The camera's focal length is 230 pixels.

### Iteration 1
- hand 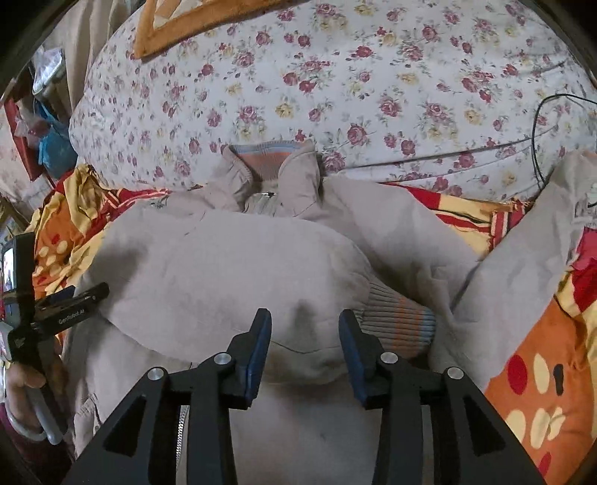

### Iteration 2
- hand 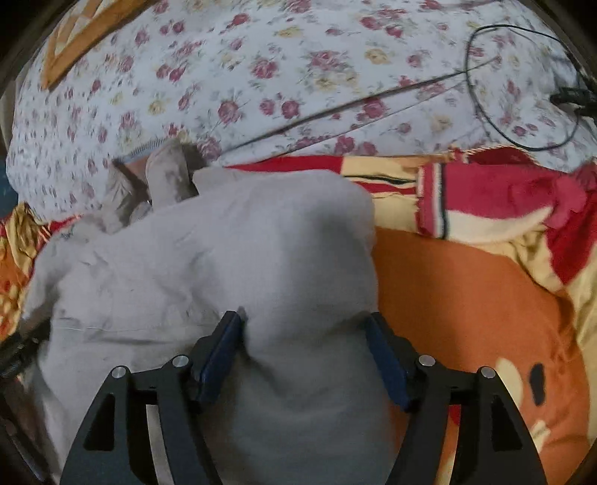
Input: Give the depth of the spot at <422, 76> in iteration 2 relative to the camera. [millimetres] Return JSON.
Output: {"value_mm": 163}
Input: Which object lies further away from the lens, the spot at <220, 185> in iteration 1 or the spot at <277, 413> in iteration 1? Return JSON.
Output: {"value": "spot at <220, 185> in iteration 1"}
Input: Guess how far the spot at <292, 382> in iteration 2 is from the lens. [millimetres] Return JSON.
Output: {"value_mm": 91}
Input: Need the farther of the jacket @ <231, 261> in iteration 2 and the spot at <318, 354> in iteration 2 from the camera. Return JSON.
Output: {"value": "jacket @ <231, 261> in iteration 2"}
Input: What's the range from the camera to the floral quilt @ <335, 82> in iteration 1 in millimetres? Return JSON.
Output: {"value_mm": 240}
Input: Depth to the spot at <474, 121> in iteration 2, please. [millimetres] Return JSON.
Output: {"value_mm": 178}
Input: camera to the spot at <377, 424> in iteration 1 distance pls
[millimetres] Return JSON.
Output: {"value_mm": 109}
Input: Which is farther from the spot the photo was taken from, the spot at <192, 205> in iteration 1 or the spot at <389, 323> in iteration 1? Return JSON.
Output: {"value": "spot at <192, 205> in iteration 1"}
